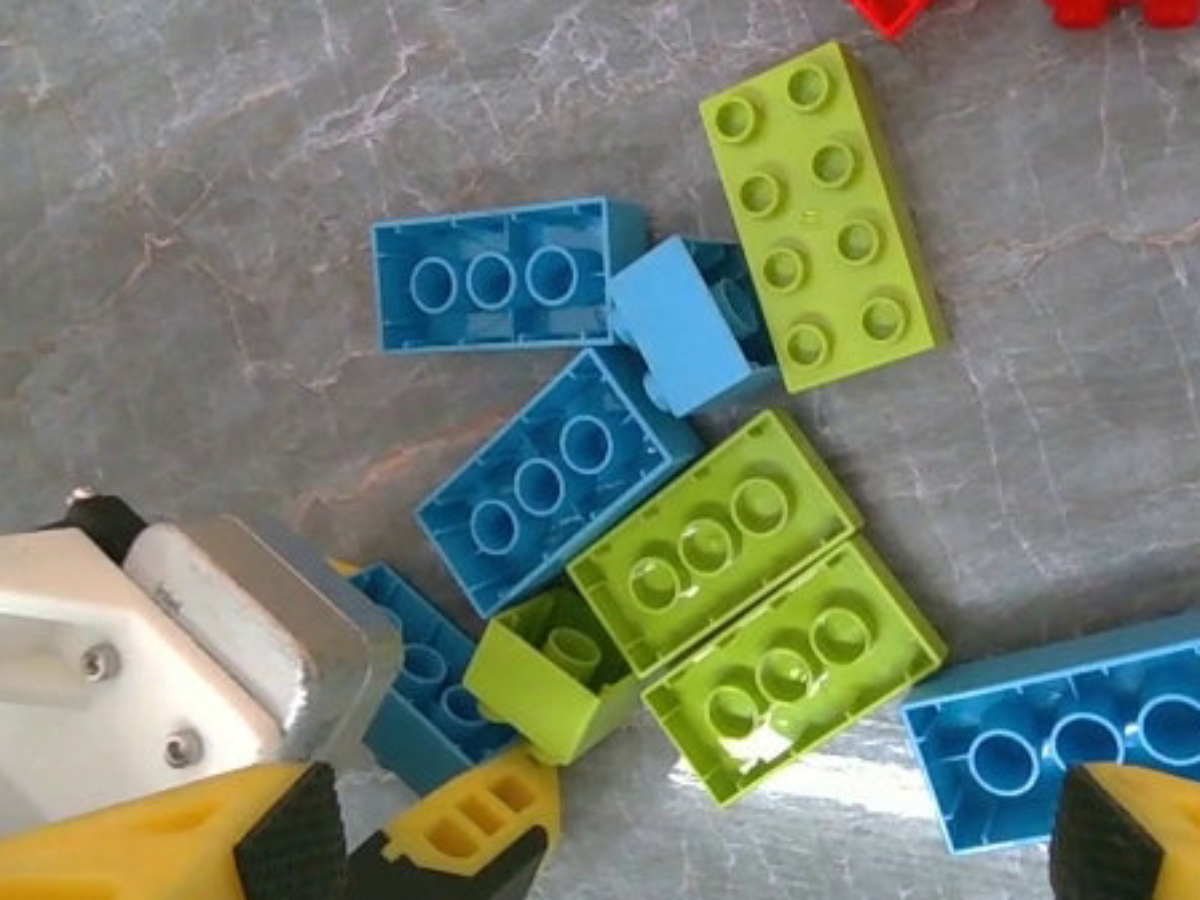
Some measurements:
### Roughly how long would you say the larger lime brick at x=796, y=137 is?
(A) 6.2 centimeters
(B) 1.0 centimeters
(C) 1.9 centimeters
(D) 3.4 centimeters
A

### Measure the width of the larger lime brick at x=796, y=137 from the image.
(A) 13.9 centimeters
(B) 28.7 centimeters
(C) 3.2 centimeters
(D) 6.7 centimeters
C

### What distance is the larger lime brick at x=796, y=137 from the camera at?
(A) 31.5 centimeters
(B) 20.9 centimeters
B

